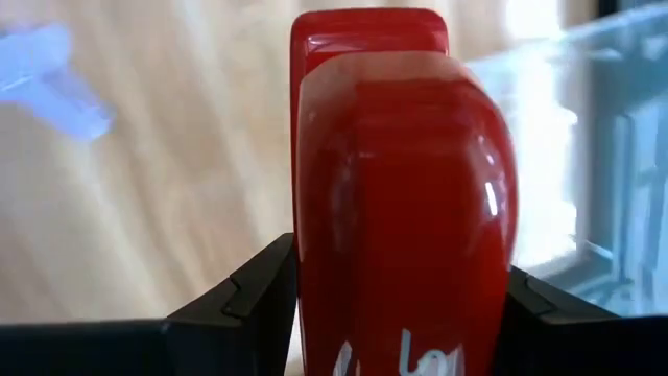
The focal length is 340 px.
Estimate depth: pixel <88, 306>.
about 19.7 centimeters
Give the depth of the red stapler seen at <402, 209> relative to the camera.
about 5.7 centimeters
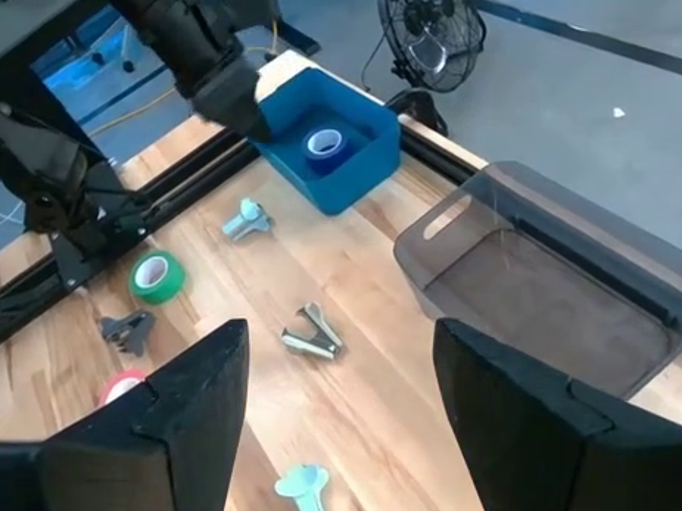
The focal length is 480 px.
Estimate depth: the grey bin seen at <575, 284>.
about 43.2 centimeters
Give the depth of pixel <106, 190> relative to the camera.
about 63.3 centimeters
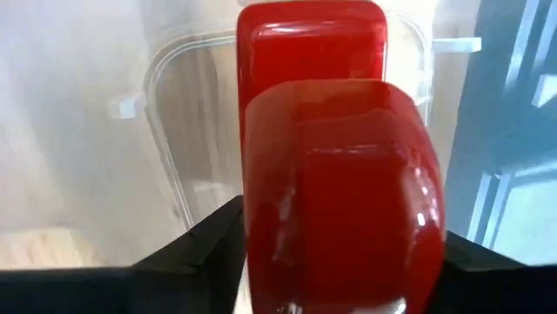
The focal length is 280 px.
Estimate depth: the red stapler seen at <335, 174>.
about 5.8 centimeters
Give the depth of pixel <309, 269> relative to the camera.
about 6.3 centimeters
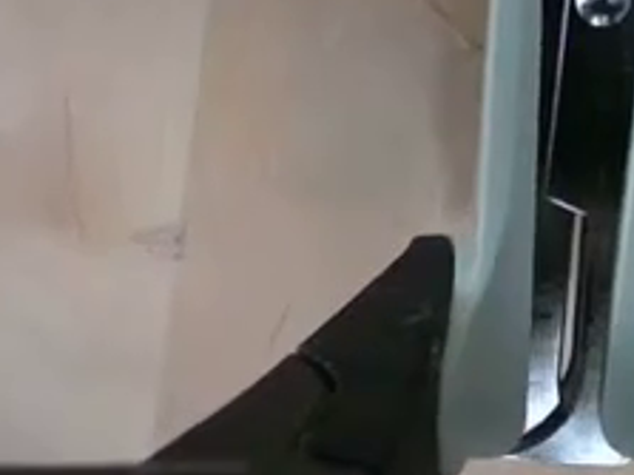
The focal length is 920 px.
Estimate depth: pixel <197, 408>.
about 15.7 centimeters
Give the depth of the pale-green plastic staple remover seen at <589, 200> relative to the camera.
about 9.6 centimeters
